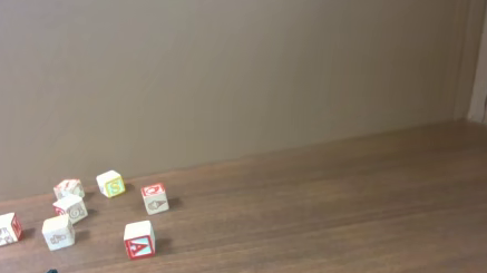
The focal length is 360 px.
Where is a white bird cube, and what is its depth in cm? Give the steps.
Position in the image: (57, 230)
Edges: (54, 218), (62, 247)
Size in the image = √((62 − 54)² + (247 − 218)²) = 30 px
True size ≈ 3.8 cm
Distance from the camera = focal length × true size / size in the image = 360 × 3.8 / 30 = 45.6 cm
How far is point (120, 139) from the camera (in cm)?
60.2
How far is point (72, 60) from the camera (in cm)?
54.2
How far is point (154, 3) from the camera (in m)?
0.53
